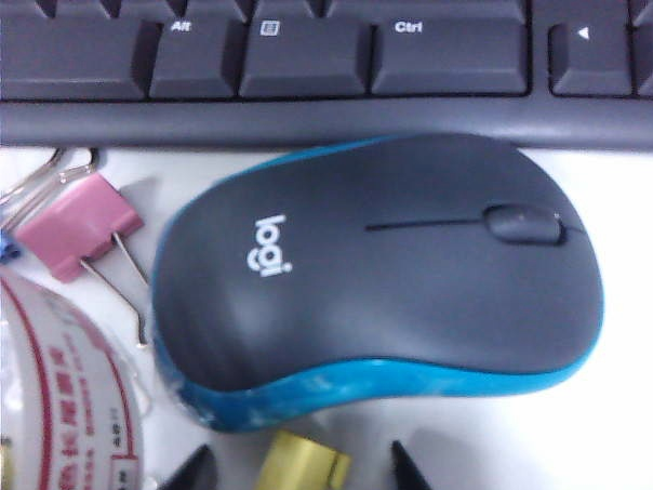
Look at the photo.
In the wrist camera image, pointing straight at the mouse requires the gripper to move up.
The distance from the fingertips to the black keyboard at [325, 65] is 89 mm.
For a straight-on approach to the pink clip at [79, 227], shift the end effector 62 mm left and 22 mm up.
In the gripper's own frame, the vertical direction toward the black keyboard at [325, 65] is up.
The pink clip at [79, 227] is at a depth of 128 mm.
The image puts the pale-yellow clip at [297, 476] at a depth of 94 mm.
